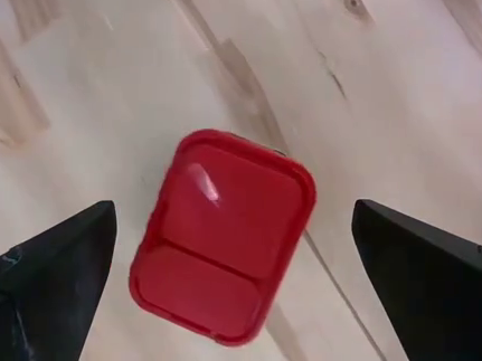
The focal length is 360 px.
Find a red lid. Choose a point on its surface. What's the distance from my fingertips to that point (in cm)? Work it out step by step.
Where the fingertips would meet: at (244, 219), depth: about 10.9 cm
Red lid: at (236, 198), depth: about 11.4 cm
Ahead = object depth - fingertip depth = 11.4 - 10.9 = 0.5 cm
Right of the fingertips: about -0.2 cm
Down from the fingertips: about -0.6 cm
Distance = sqrt(ahead^2 + right^2 + down^2) = sqrt(0.5^2 + (-0.2)^2 + (-0.6)^2) = 0.8 cm
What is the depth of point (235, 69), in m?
0.19
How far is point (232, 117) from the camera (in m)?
0.20
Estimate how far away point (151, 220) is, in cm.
12.1
